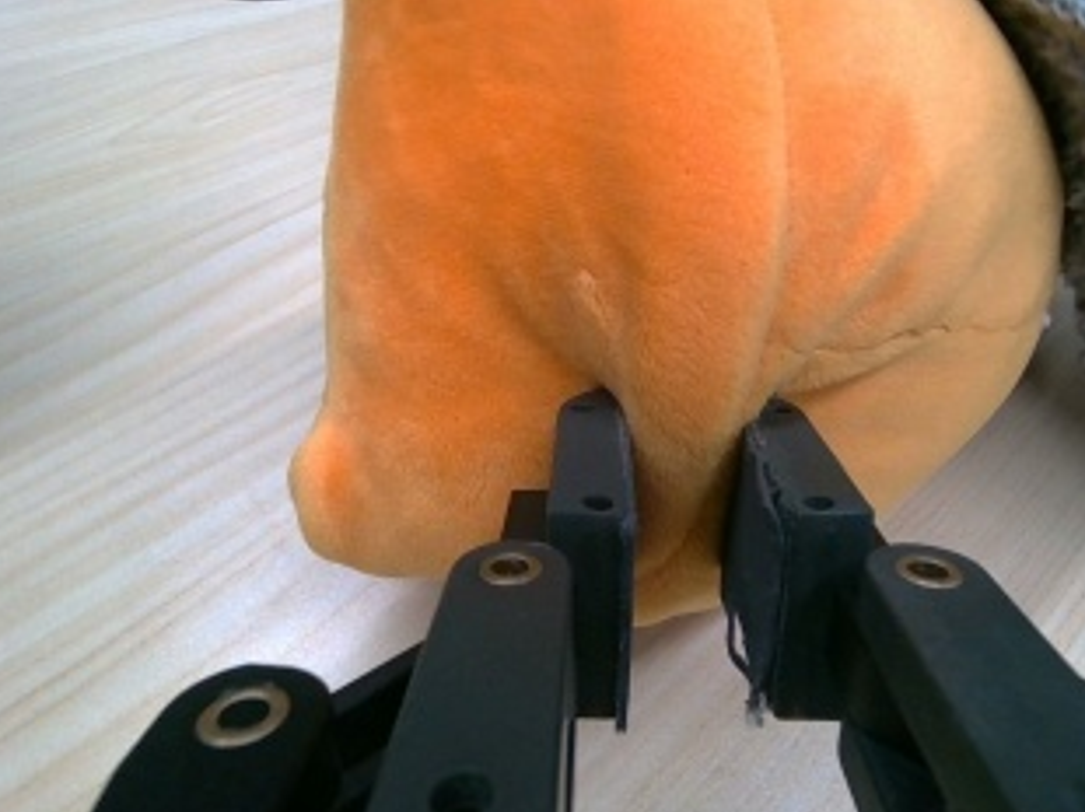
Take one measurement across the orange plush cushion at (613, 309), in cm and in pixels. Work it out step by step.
Real size ≈ 10.5 cm
Opposite edges: (327, 309), (1041, 309)
Size in the image = 1041 - 327 = 714 px
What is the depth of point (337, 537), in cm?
11.8
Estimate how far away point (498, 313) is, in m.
0.096
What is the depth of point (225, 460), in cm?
16.9
